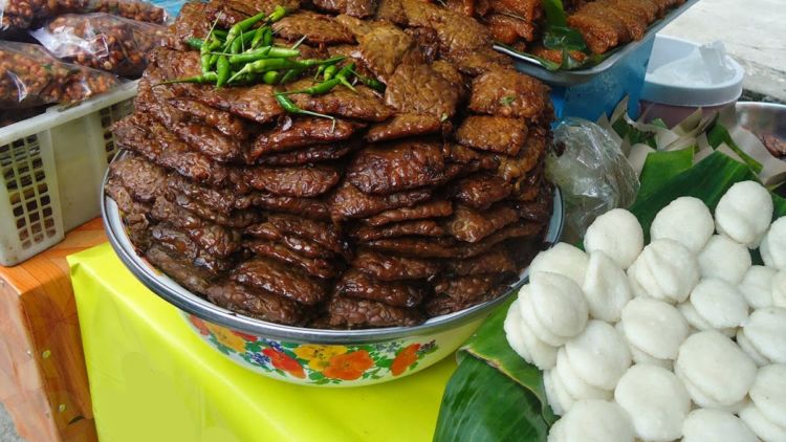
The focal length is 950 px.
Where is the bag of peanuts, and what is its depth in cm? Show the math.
Pixel: (102, 41)
Opposite edges: (30, 35), (159, 45)
Size in pixels = √((159 − 30)² + (45 − 35)²) = 129 px
Physical size ≈ 17.1 cm
Depth = focal length × physical size ÷ size in pixels = 950 × 17.1 ÷ 129 = 125.9 cm
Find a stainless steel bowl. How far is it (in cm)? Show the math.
Pixel: (315, 343)
Opposite edges: (117, 255), (460, 343)
Size in pixels = √((460 − 117)² + (343 − 255)²) = 354 px
Physical size ≈ 32.5 cm
Depth = focal length × physical size ÷ size in pixels = 950 × 32.5 ÷ 354 = 87.2 cm
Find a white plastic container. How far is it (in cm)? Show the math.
Pixel: (682, 92)
Opposite edges: (645, 81), (741, 91)
Size in pixels = √((741 − 645)² + (91 − 81)²) = 97 px
Physical size ≈ 15.6 cm
Depth = focal length × physical size ÷ size in pixels = 950 × 15.6 ÷ 97 = 152.8 cm
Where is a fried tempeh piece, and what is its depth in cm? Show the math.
Pixel: (167, 150)
Opposite edges: (115, 123), (226, 181)
Size in pixels = √((226 − 115)² + (181 − 123)²) = 125 px
Physical size ≈ 11.5 cm
Depth = focal length × physical size ÷ size in pixels = 950 × 11.5 ÷ 125 = 87.4 cm
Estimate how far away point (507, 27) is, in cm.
117.5
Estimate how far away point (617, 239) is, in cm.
76.0
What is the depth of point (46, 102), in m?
1.152
